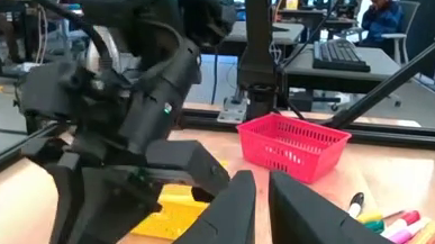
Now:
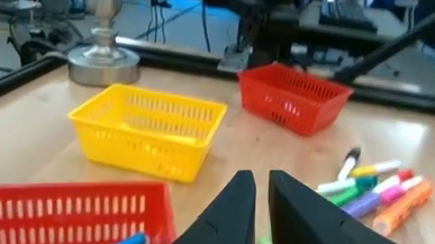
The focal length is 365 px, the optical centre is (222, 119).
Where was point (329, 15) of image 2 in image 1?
[322, 58]
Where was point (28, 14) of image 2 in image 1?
[32, 76]
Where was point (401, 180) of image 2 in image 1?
[408, 223]
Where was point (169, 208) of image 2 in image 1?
out of view
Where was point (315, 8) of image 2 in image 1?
[308, 52]
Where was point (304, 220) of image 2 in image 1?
on the gripper
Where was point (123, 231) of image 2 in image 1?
out of view
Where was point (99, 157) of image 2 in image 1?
hidden
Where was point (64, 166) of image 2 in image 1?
hidden
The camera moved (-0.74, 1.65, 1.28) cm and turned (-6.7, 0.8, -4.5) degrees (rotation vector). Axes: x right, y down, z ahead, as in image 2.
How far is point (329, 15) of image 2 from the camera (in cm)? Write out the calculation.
Match in image 1: (322, 58)
Lens distortion: small
Corrected for the turn = (322, 58) rotated by (6.7, -0.8, 4.5) degrees = (325, 22)
Disparity in y = 22 - 15 = 7 px, too small to triangulate
Depth by eye ~ 101.1 cm
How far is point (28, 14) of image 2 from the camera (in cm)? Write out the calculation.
Match in image 1: (32, 76)
Lens distortion: small
Corrected for the turn = (32, 76) rotated by (6.7, -0.8, 4.5) degrees = (27, 16)
Disparity in y = 16 - 14 = 2 px, too small to triangulate
Depth by eye ~ 334.5 cm
